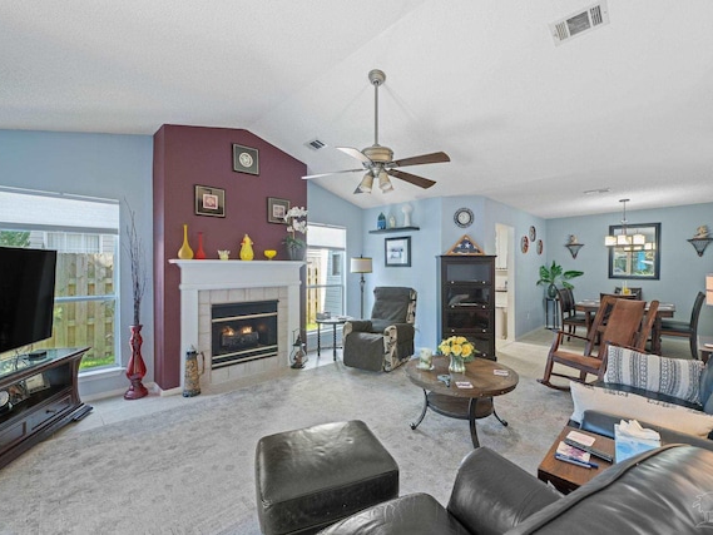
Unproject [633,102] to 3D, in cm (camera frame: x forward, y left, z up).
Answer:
(274, -229, 137)

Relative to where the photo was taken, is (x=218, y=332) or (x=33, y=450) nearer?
(x=33, y=450)

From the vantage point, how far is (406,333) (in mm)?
4601

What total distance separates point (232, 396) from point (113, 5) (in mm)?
3282

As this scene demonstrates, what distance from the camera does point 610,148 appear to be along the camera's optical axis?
135 inches

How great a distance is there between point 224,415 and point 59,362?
1408 mm

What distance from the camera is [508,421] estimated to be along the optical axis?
2.92 metres

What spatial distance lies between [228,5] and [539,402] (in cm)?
409

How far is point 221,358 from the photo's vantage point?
3989mm

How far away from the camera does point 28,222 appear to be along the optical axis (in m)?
3.21

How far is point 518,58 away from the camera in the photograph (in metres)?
2.52

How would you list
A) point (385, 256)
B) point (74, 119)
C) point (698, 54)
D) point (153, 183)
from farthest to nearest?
point (385, 256), point (153, 183), point (74, 119), point (698, 54)

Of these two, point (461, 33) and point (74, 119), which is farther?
point (74, 119)

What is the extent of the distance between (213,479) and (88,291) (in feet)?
8.43

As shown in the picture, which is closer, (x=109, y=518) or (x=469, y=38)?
(x=109, y=518)

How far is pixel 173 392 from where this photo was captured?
3632 mm

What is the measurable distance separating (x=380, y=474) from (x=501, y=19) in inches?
113

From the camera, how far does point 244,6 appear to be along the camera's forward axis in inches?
80.7

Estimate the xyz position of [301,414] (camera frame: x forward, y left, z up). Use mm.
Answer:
(3122, 508, -1360)

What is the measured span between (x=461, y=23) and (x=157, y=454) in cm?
374

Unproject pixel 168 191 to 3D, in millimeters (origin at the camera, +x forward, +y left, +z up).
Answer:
(3630, 2008, 816)

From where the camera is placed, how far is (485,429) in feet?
9.16

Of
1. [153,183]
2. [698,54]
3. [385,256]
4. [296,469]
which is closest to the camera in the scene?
[296,469]
